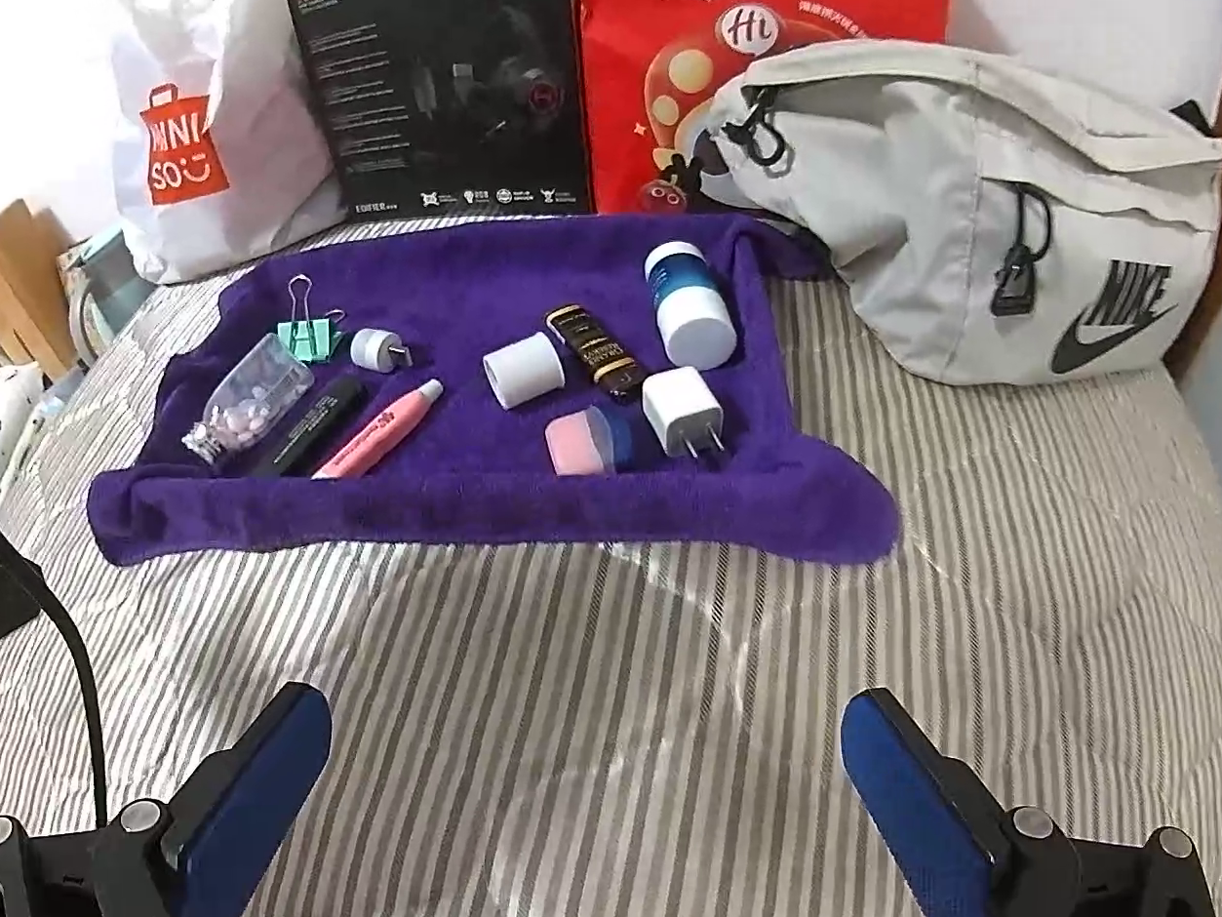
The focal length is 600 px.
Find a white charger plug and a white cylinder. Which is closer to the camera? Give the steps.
White charger plug: at (684, 413), depth ≈ 24.7 cm
White cylinder: at (521, 370), depth ≈ 27.4 cm
Compare the depths: 24.7 < 27.4
Closer: white charger plug
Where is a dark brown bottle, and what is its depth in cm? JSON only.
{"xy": [596, 345], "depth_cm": 29.7}
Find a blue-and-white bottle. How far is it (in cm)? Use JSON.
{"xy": [687, 300], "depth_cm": 27.7}
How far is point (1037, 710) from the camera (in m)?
0.185
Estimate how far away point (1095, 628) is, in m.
0.200
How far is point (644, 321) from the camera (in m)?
0.320
